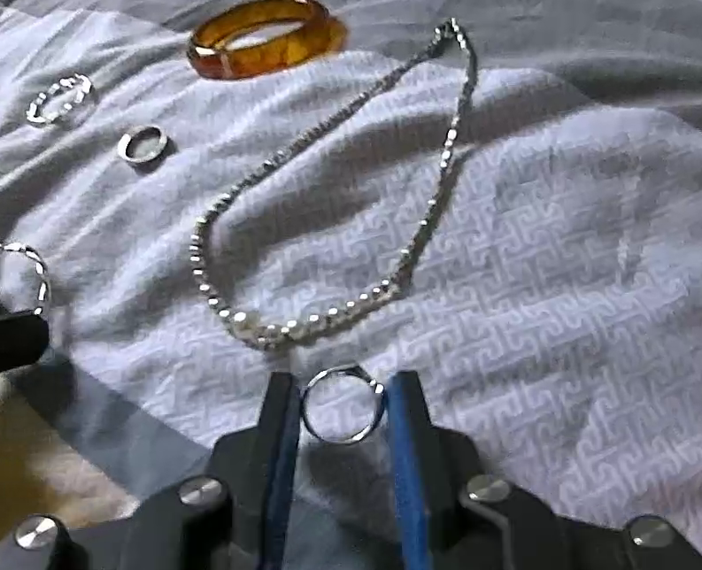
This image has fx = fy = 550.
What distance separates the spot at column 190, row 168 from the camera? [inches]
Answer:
7.7 in
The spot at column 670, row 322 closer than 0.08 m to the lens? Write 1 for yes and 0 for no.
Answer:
0
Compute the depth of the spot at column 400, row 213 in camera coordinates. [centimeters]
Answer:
17.2 cm
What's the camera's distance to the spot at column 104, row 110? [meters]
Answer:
0.235 m
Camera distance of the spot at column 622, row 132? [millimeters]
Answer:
181 mm
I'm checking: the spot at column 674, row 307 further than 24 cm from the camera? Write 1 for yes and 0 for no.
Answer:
0
